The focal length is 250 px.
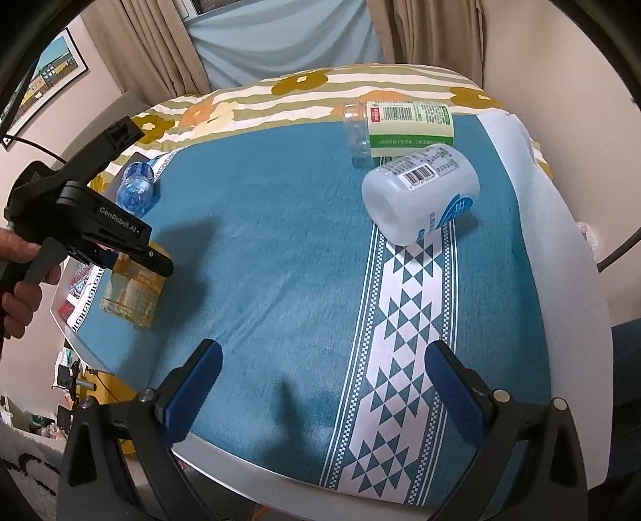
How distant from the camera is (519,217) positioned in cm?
16.3

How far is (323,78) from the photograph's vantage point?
76.3 centimetres

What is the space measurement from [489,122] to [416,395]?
34.2 cm

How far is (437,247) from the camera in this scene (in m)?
0.175

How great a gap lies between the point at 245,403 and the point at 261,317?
66 millimetres

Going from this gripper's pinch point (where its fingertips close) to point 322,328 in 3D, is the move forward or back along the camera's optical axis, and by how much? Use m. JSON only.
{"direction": "forward", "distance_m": 0.038}

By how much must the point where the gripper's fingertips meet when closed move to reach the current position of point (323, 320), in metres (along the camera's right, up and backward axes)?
(0.000, 0.003, -0.040)

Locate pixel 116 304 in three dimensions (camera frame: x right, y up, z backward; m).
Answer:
(-0.188, -0.030, -0.166)

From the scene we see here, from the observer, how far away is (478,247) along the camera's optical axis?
16.6 cm

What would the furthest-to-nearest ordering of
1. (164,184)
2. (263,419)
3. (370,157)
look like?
1. (164,184)
2. (370,157)
3. (263,419)

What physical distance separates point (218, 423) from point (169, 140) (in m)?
1.198

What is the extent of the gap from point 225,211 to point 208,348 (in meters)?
0.192

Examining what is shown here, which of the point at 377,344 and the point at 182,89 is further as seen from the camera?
the point at 182,89

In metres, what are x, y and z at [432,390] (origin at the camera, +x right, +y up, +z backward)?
(0.069, -0.073, -0.130)

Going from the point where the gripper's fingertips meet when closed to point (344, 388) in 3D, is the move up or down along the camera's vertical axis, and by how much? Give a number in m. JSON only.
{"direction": "down", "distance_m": 0.037}

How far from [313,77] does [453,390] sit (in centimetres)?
110.8

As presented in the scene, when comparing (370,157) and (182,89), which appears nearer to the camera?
(370,157)

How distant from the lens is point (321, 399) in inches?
5.67

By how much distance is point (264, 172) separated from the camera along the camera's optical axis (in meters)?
0.266

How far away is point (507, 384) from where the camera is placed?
0.115 m

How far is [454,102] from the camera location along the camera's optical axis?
556 millimetres

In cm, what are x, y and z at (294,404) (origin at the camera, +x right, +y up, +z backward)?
(-1.8, -8.7, -14.6)

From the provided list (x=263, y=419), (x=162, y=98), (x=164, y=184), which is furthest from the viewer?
(x=162, y=98)

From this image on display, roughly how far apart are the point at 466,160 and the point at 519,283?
9.9 centimetres

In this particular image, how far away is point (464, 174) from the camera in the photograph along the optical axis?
14.0 cm

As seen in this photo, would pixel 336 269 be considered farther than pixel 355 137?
No

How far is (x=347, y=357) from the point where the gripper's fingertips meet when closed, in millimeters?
35
